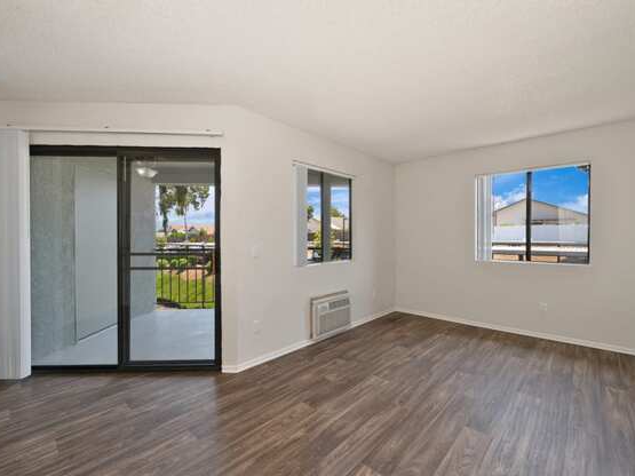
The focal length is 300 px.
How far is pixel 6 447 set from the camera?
1891mm

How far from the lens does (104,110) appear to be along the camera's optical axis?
285 cm

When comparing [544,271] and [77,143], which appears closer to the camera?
[77,143]

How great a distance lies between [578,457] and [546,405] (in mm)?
579

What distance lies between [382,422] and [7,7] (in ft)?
11.2

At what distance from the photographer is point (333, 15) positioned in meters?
1.69

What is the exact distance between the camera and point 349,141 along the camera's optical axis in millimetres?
3976

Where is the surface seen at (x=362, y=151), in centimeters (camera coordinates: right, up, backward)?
(68, 130, -442)

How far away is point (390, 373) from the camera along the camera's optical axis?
9.26 ft

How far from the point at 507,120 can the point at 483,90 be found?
2.95 feet

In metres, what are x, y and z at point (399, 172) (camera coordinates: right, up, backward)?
(1.43, 1.13, -5.05)

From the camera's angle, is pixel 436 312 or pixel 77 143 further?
pixel 436 312

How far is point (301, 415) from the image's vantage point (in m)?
2.17

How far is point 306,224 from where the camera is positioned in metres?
3.60

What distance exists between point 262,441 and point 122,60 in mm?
2807

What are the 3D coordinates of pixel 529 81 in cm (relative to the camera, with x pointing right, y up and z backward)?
(173, 127, -236)

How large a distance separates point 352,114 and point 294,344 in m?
2.65

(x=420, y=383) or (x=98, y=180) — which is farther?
(x=98, y=180)

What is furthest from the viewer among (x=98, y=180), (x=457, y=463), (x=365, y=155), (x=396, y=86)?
(x=365, y=155)

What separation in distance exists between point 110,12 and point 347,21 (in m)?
1.34

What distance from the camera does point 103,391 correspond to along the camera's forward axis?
2552 mm

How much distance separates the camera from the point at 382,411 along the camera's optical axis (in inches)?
87.2

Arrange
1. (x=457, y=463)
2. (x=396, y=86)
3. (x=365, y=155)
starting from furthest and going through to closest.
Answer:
(x=365, y=155)
(x=396, y=86)
(x=457, y=463)
